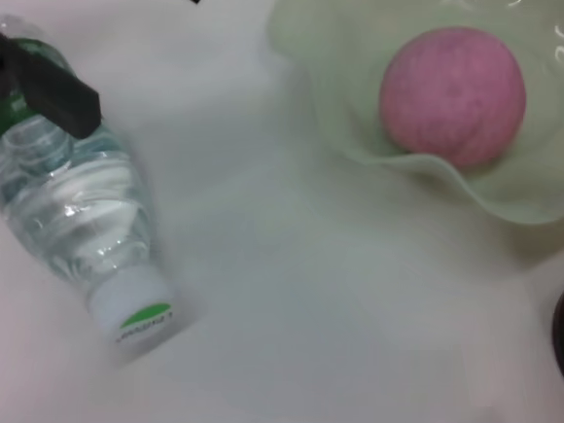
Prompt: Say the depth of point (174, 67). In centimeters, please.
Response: About 33.8 centimeters from the camera.

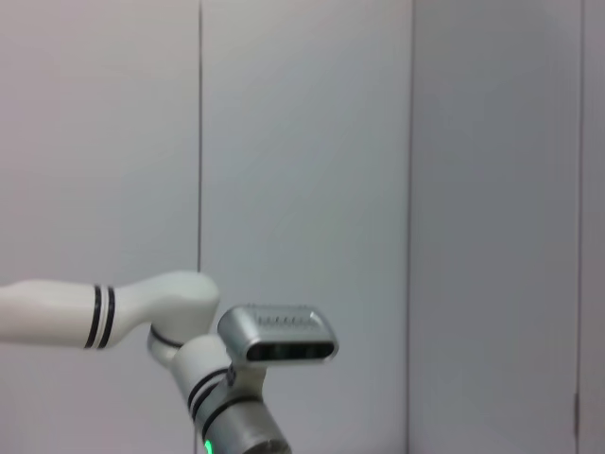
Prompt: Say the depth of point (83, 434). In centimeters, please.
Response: About 81.4 centimeters from the camera.

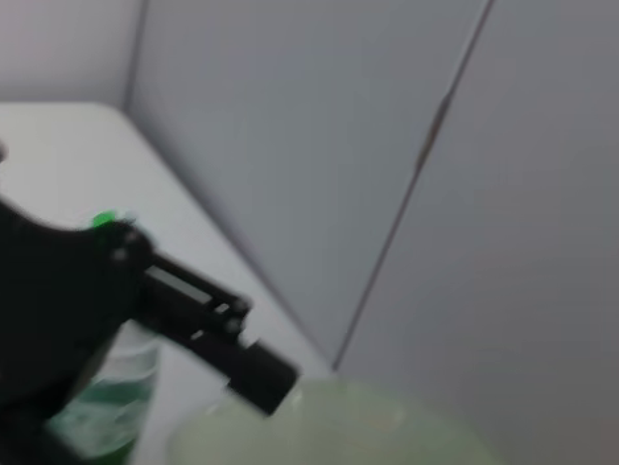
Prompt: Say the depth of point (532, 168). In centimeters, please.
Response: About 39.3 centimeters from the camera.

